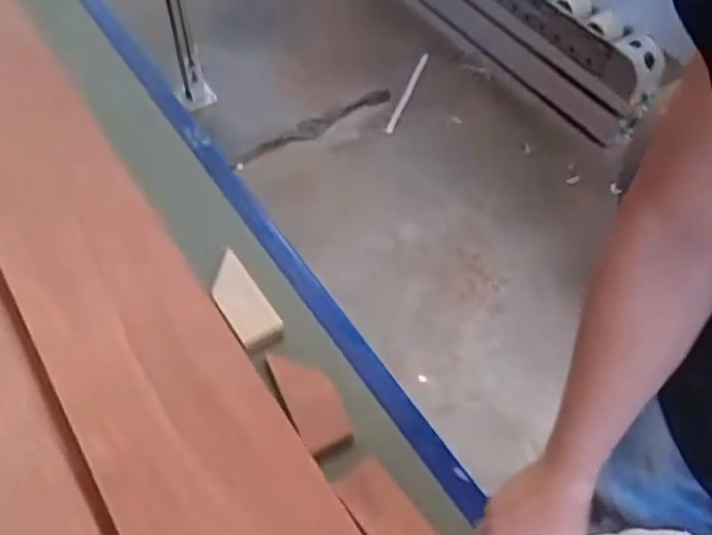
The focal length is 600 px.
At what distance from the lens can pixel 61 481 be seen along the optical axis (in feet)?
1.890

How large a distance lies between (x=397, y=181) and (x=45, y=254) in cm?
126.5

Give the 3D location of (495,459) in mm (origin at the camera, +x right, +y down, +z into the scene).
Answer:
(286, 392, 1230)

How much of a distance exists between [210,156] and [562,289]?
98.8 cm

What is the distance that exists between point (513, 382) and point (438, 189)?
0.662 m

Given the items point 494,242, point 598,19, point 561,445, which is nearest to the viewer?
point 561,445

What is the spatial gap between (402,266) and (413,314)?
0.494ft

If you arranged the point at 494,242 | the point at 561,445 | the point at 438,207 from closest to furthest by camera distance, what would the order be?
the point at 561,445 → the point at 494,242 → the point at 438,207

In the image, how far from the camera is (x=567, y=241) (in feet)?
5.307

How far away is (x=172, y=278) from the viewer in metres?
0.666

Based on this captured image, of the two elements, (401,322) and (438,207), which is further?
(438,207)

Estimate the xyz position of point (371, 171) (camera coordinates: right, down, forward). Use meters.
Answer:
(0.047, -0.291, 1.827)

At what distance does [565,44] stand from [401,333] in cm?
91.7

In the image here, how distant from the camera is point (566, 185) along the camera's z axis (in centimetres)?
180.3

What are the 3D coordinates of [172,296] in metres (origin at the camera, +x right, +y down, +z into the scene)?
(-0.199, 0.032, 0.651)

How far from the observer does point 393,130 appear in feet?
6.064

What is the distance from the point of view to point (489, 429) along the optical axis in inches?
50.42

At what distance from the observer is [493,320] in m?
1.474

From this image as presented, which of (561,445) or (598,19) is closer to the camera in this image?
(561,445)

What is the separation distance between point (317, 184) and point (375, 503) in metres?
1.279

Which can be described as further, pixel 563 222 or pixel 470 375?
pixel 563 222

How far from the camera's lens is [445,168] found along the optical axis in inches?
71.61

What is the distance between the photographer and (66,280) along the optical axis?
2.158 ft
